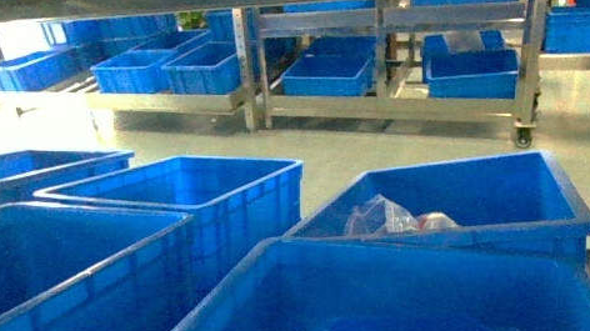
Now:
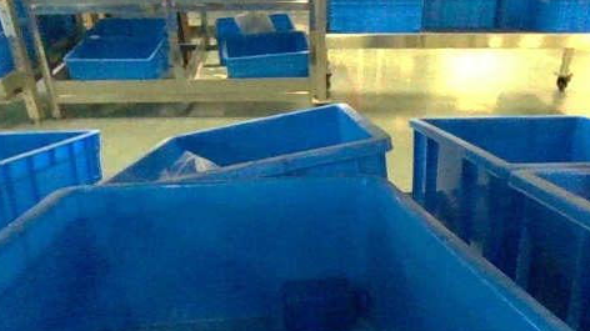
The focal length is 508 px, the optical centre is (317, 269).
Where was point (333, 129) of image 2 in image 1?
[532, 179]
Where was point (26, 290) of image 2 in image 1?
out of view
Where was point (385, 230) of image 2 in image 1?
[573, 325]
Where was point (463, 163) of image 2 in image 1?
out of view
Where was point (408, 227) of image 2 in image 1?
out of view
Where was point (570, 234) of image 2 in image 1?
out of view
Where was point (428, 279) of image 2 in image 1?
out of view
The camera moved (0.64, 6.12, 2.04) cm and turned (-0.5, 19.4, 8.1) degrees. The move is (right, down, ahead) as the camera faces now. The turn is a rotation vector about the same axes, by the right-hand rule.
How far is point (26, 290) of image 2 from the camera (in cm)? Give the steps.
In image 1: out of view, so can't triangulate
Estimated depth ~ 37.3 cm
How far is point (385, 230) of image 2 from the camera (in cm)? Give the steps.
In image 1: (573, 325)
Lens distortion: small
Without the rotation = (573, 325) rotated by (0.5, -19.4, -8.1) degrees = (387, 294)
Shift in y = 294 - 230 = 64 px
Pixels from centre = 294 - 269 = 25 px
Depth = (focal length * move down - pixels from centre * move ahead) / shift = (508 * 6.12 - 25 * 2.04) / 64 = (3108.96 - 51) / 64 = 3057.96 / 64 = 47.8 cm
